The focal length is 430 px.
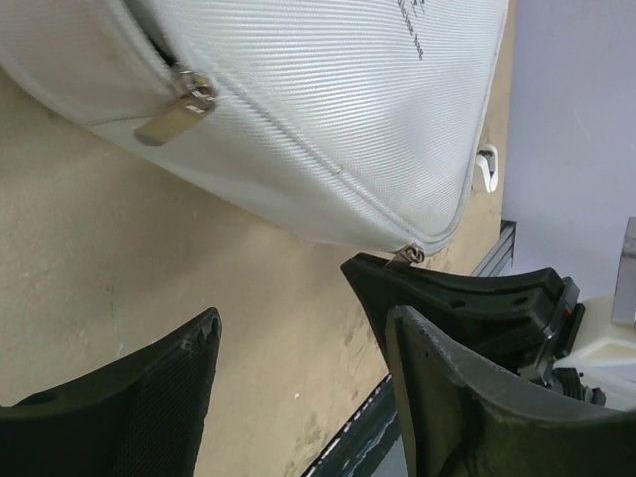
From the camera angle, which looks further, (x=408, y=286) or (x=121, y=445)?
(x=408, y=286)

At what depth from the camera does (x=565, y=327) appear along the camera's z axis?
208mm

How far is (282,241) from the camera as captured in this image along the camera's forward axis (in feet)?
1.070

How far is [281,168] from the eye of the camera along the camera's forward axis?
0.175m

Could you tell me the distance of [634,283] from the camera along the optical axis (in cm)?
17.1

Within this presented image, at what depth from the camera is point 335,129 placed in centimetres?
17.9

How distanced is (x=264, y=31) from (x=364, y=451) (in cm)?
48.6

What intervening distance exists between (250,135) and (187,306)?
15.3 centimetres

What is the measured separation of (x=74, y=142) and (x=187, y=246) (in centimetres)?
8.5

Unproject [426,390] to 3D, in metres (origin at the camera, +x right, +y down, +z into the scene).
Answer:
(0.028, 0.040, 0.110)

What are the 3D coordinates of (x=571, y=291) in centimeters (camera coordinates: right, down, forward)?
(13.6, 2.8, 22.4)

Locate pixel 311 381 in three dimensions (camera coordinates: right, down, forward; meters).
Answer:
(-0.006, 0.133, 0.397)

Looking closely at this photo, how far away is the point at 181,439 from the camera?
0.108 metres

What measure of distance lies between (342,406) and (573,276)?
0.551 metres

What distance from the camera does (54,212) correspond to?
0.666 ft

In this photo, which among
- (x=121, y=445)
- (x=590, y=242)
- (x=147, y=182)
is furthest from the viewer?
(x=590, y=242)

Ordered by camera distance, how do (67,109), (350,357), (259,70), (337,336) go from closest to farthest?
(259,70)
(67,109)
(337,336)
(350,357)

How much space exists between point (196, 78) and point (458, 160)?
20.8 cm

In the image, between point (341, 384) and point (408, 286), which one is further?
point (341, 384)

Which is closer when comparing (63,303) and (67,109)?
(67,109)

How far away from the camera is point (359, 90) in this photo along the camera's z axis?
18.8 cm

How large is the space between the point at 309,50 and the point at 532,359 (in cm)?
16.3

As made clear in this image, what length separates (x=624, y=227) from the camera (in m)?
0.669
